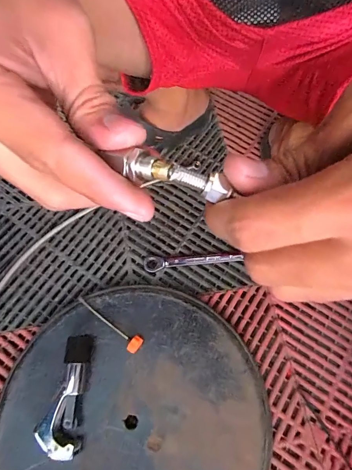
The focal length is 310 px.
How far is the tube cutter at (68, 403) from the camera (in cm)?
37.5
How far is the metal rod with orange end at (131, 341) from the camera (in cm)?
40.7
